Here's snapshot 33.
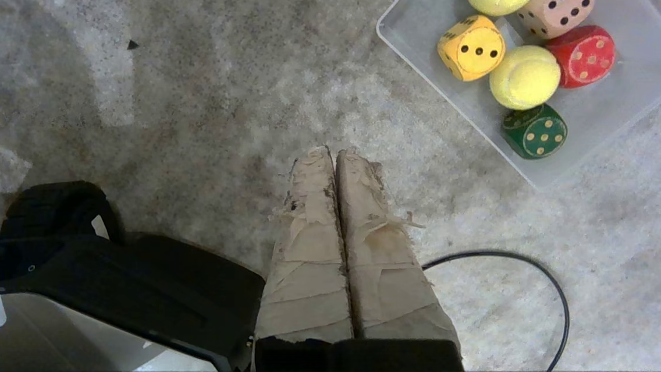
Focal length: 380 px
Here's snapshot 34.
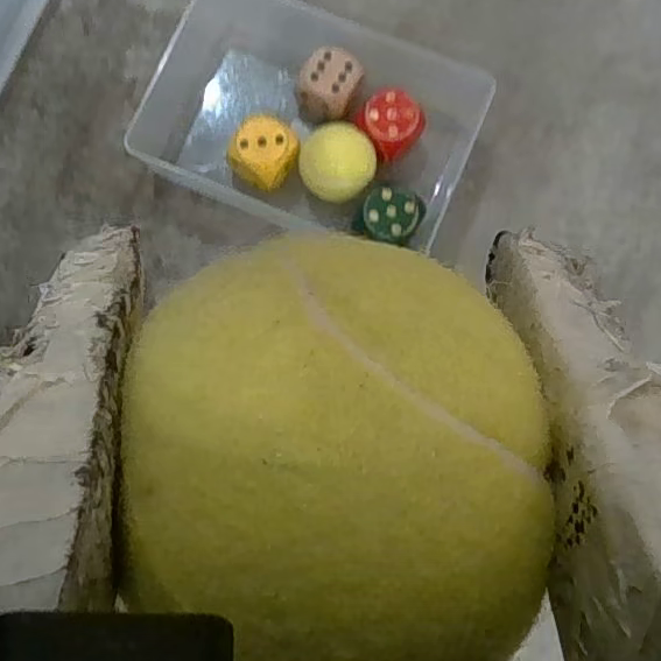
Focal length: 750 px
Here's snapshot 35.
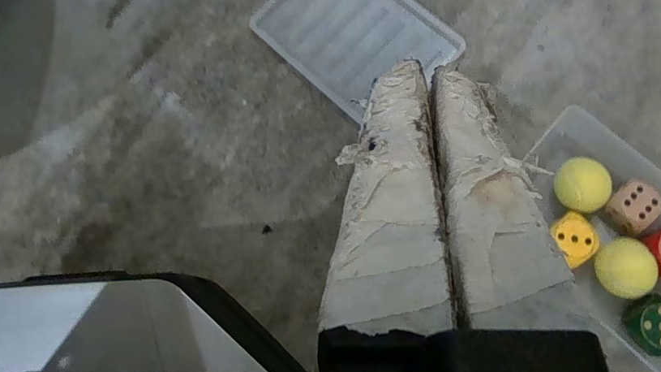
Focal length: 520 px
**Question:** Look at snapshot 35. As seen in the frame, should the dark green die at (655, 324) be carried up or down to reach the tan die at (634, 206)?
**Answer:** Up.

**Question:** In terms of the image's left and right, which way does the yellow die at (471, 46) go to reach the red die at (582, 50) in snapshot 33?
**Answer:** Right.

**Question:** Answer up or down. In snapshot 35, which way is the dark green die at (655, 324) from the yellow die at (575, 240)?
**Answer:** Down.

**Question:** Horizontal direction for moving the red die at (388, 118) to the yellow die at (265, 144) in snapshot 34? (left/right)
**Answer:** Left.

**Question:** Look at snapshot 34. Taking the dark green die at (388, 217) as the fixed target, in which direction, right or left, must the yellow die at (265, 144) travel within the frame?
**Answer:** Right.

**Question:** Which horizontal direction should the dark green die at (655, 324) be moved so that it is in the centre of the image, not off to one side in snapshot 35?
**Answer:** Left.

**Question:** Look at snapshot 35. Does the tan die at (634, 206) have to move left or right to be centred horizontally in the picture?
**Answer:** Left.

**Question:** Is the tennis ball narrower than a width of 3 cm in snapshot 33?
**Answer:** No.

